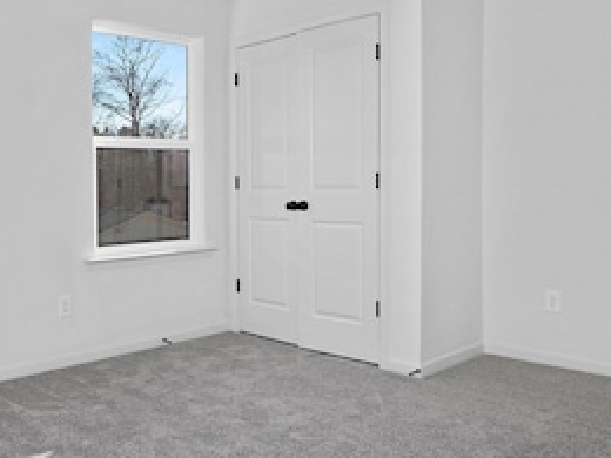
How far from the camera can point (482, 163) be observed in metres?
4.49

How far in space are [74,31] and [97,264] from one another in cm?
149

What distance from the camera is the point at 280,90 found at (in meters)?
4.62

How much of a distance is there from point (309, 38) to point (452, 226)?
5.05 ft

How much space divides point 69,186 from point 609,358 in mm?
3335

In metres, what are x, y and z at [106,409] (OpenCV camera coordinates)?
(-1.01, 0.90, 3.33)

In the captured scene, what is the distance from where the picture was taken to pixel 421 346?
13.2 feet

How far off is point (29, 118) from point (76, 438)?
1.90m

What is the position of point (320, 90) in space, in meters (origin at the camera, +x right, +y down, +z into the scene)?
(0.08, -0.93, 4.38)

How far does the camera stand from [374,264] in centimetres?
421

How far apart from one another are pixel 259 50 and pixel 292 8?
0.40 m

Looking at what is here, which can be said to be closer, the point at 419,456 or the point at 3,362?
the point at 419,456

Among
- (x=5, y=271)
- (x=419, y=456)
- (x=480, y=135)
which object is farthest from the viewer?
(x=480, y=135)

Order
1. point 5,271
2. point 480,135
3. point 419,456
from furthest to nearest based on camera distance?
point 480,135, point 5,271, point 419,456

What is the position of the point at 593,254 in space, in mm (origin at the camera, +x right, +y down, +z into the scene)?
(1633, 129, 4091)

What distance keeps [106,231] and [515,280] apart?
2676mm

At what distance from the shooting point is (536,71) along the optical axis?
13.8 feet

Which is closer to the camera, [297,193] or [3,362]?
[3,362]

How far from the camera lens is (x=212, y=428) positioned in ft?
10.3

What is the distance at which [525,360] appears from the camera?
439 centimetres

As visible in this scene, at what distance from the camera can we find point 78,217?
406 cm

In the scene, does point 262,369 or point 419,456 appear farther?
point 262,369

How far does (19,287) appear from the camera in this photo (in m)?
3.81
